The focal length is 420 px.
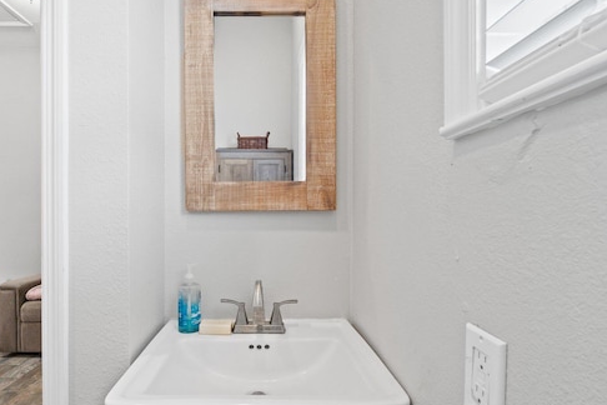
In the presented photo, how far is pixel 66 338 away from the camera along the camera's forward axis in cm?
97

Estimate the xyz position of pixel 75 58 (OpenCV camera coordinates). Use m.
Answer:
(-0.57, -0.36, 1.00)

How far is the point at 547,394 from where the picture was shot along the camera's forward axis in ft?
1.49

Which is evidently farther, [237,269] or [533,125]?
[237,269]

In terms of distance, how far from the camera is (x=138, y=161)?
1082 mm

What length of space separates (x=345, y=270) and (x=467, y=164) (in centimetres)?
84

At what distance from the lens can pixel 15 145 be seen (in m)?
3.88

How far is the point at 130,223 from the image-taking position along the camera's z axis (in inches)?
40.2

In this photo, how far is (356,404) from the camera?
0.82 m

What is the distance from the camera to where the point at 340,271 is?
142 cm

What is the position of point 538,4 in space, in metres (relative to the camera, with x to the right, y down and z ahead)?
(0.26, -0.22, 0.49)

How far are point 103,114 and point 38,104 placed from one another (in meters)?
3.71

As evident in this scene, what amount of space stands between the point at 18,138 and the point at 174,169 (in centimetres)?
347

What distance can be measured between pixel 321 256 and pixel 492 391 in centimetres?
89

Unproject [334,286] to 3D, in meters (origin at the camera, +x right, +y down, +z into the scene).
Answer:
(0.10, 0.28, 1.42)

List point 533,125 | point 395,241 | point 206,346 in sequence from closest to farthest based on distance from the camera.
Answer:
point 533,125 → point 395,241 → point 206,346

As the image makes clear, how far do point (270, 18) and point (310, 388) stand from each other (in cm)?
115

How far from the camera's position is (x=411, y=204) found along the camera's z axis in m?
0.86

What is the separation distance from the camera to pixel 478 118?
0.56m

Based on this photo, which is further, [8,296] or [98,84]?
[8,296]

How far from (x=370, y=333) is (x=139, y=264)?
0.66m

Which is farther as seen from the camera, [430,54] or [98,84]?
[98,84]

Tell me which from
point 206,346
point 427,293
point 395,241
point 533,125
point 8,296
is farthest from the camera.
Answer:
point 8,296
